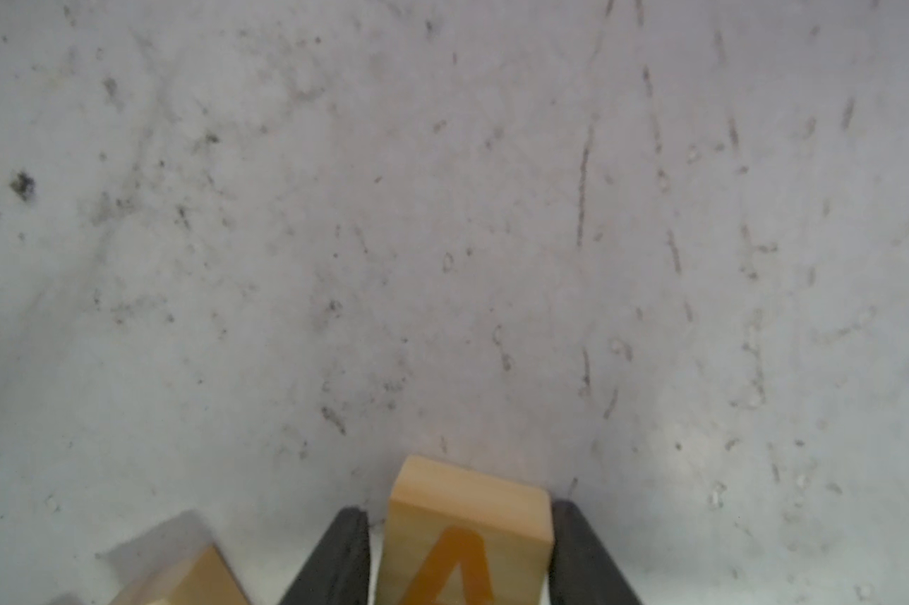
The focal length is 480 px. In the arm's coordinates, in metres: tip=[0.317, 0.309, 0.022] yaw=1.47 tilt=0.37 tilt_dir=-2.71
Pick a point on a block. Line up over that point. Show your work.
Block: pixel (467, 524)
Spot straight below the gripper: (454, 531)
Offset right in the picture ~ 0.003 m
Offset up in the picture ~ 0.008 m
Picture right, in the arm's axes = (cos(yaw), sin(yaw)) = (cos(1.47), sin(1.47)) = (0.101, 0.995)
Picture up, in the arm's axes = (-sin(yaw), cos(yaw)) = (-0.995, 0.101)
Move = offset right * picture right + offset up * picture up = 0.003 * (0.101, 0.995) + 0.008 * (-0.995, 0.101) = (-0.008, 0.004) m
Target = tip + move = (0.317, 0.309) + (-0.008, 0.004) = (0.309, 0.313) m
Distance to move = sqrt((-0.008)**2 + 0.004**2) = 0.009 m
Lined up to begin with (within 0.02 m)? 0.009 < 0.02, so yes
